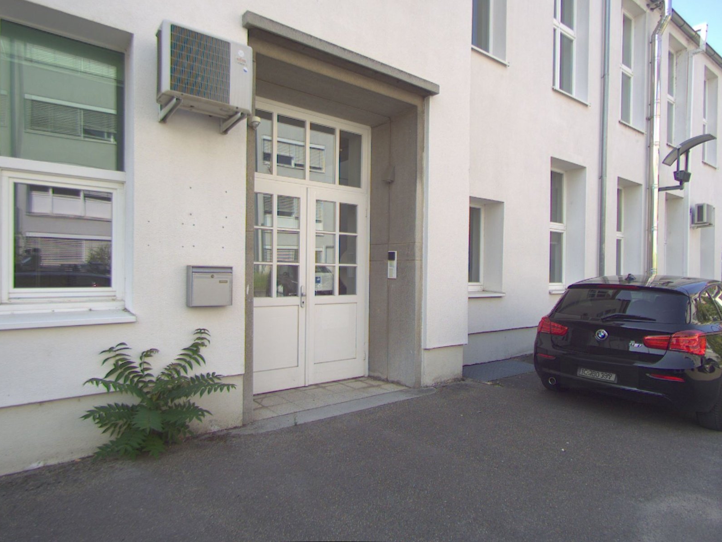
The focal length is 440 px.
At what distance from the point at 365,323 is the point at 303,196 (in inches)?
72.0

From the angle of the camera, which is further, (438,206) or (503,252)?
(503,252)

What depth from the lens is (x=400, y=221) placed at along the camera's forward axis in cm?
553

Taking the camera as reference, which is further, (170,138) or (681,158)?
(681,158)

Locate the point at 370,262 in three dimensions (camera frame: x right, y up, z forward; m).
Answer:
(0.13, 0.10, 5.92)

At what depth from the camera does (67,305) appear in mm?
3324

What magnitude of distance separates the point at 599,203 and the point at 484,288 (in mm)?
3885

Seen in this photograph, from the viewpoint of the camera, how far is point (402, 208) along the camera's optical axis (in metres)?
5.53

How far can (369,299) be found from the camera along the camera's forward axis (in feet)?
19.5

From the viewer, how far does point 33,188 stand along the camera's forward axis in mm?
3243

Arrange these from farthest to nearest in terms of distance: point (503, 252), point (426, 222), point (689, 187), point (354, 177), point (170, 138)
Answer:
1. point (689, 187)
2. point (503, 252)
3. point (354, 177)
4. point (426, 222)
5. point (170, 138)

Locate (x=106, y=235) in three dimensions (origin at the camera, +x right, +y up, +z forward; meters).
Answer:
(-2.09, 0.27, 3.55)

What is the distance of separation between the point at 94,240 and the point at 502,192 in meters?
6.01

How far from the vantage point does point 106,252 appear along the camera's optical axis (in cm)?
355

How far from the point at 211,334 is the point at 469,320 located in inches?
173

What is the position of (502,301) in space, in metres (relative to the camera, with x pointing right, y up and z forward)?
(2.33, -0.49, 7.50)

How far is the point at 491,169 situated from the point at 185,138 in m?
5.11

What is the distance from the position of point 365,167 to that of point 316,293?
176 cm

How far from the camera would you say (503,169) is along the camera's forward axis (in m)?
7.42

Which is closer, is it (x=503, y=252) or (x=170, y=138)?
(x=170, y=138)

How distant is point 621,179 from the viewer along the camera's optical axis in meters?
10.8

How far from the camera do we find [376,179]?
5837 millimetres

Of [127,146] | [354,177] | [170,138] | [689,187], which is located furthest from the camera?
[689,187]
